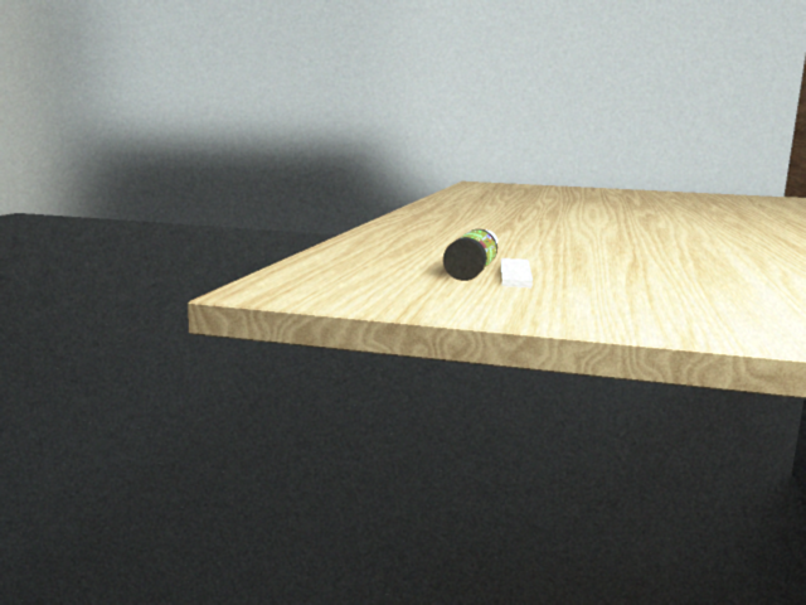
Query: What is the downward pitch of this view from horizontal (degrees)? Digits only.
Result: 14
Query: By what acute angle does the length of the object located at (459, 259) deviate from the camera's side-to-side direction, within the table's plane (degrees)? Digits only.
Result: 73
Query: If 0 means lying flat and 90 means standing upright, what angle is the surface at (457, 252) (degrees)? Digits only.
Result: 90
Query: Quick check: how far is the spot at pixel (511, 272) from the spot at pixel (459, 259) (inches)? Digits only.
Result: 2
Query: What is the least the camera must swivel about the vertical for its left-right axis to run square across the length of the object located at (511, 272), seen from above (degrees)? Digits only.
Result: 6
